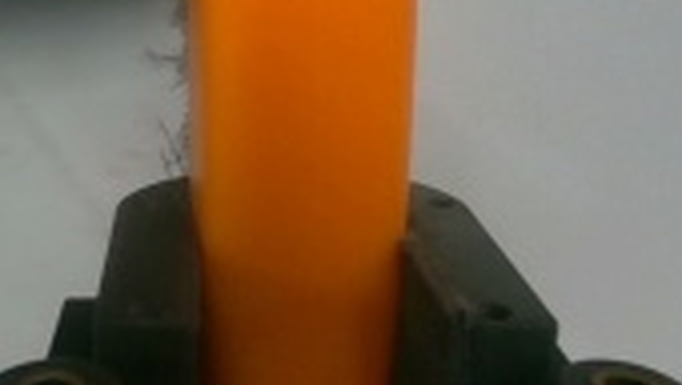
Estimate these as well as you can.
Q: need distance the point at <615, 174> to the point at <74, 146>
Use cm.
A: ~12.7 cm
Q: Is the point at <214, 350> less than 3.8 cm out from the lens? Return a boolean.
A: False
Q: For my depth test, please say which of the point at <94, 206> and the point at <351, 106> is the farther object.
A: The point at <94, 206>
Q: Along the viewing direction, how far away is the point at <102, 178> (cm)?
A: ~21.2 cm
Q: If you stretched a string from the point at <603, 302> straight to the point at <351, 106>, how long would it be (cm)?
A: ~11.2 cm
Q: In terms of distance to the camera, which is greater: the point at <603, 302> or the point at <74, 146>?
A: The point at <74, 146>
